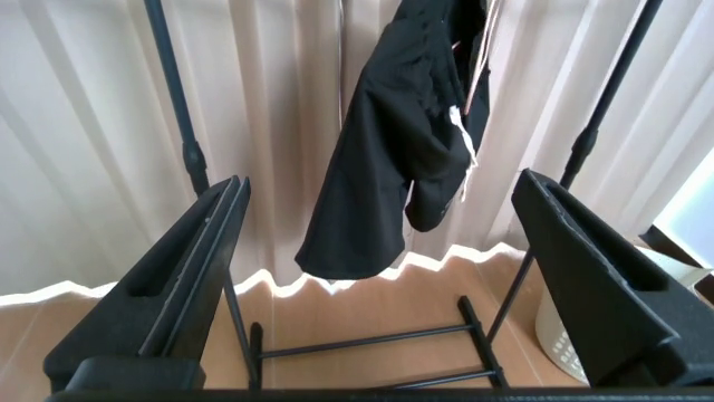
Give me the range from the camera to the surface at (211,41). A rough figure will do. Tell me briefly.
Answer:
Somewhere near 842 mm.
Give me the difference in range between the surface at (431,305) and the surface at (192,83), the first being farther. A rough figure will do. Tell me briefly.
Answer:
The surface at (431,305) sits 543 mm further back.
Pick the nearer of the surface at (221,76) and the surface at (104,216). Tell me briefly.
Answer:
The surface at (221,76), I think.
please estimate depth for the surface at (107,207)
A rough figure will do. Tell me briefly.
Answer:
Roughly 1097 mm.
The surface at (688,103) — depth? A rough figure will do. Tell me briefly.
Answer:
1097 mm or so.
